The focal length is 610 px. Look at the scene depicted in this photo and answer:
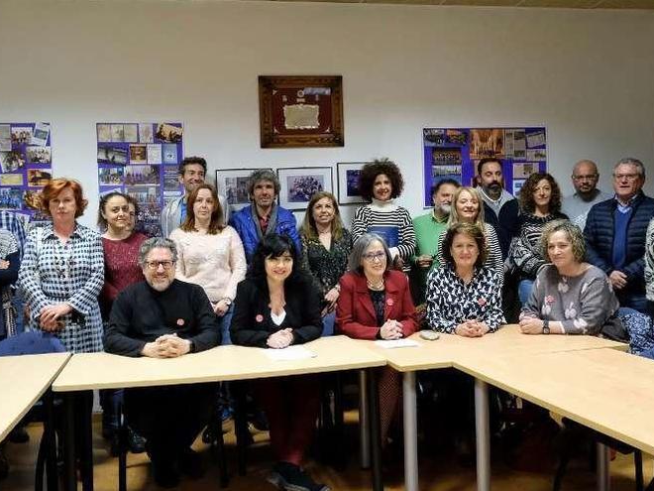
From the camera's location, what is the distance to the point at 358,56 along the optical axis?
4.91 meters

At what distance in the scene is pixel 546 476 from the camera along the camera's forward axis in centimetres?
313

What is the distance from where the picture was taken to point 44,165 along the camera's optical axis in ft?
14.4

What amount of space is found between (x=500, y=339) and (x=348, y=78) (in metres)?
2.66

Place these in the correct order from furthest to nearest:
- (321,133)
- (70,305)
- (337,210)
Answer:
(321,133), (337,210), (70,305)

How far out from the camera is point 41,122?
437 cm

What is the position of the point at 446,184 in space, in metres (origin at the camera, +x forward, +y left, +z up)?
(4.22, -0.82, 0.42)

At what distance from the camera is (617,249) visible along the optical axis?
3980mm

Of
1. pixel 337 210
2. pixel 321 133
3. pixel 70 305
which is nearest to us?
pixel 70 305

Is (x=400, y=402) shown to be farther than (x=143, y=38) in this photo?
No

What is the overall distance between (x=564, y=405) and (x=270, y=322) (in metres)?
1.56

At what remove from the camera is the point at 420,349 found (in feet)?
9.52

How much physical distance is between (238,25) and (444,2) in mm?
1696

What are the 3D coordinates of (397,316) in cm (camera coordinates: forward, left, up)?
(331, -38, -39)

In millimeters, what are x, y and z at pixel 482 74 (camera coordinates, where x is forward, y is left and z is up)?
(5145, -1290, 1423)

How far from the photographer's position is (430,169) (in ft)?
16.6

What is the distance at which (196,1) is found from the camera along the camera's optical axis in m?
4.59

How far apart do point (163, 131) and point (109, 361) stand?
2.35 m

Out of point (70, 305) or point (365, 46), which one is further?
point (365, 46)

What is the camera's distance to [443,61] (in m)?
5.08

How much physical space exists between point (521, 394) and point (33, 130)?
3.84 meters

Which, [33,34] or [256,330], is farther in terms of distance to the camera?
[33,34]

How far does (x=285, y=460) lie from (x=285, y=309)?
0.74 metres
